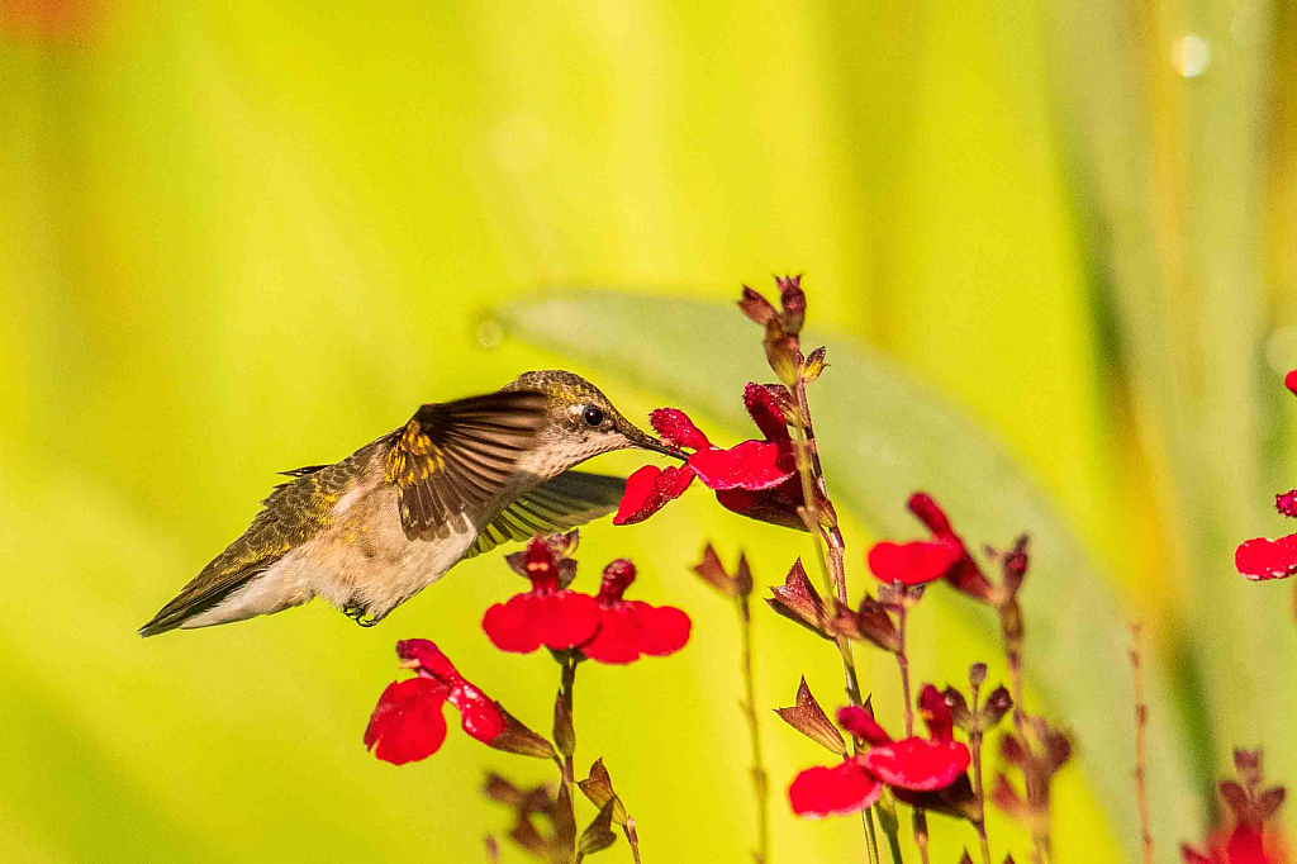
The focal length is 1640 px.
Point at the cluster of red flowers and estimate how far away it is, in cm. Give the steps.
Pixel: (523, 635)
Edges: (365, 741), (635, 575)
Apparent size = sqrt((635 - 365)^2 + (741 - 575)^2) = 317 px
Real size: about 4.3 cm
Depth = focal length * real size / apparent size = 1640 * 4.3 / 317 = 22.2 cm
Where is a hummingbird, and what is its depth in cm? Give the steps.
Pixel: (417, 502)
Edges: (141, 631), (623, 417)
Apparent size = sqrt((623 - 141)^2 + (631 - 417)^2) = 527 px
Real size: about 8.4 cm
Depth = focal length * real size / apparent size = 1640 * 8.4 / 527 = 26.1 cm
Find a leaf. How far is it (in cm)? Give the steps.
Pixel: (878, 489)
Edges: (556, 292), (1195, 786)
Apparent size = sqrt((1195 - 556)^2 + (786 - 292)^2) = 808 px
Real size: about 16.5 cm
Depth = focal length * real size / apparent size = 1640 * 16.5 / 808 = 33.5 cm
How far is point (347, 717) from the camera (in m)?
0.396
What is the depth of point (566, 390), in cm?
25.0
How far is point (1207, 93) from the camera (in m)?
0.421
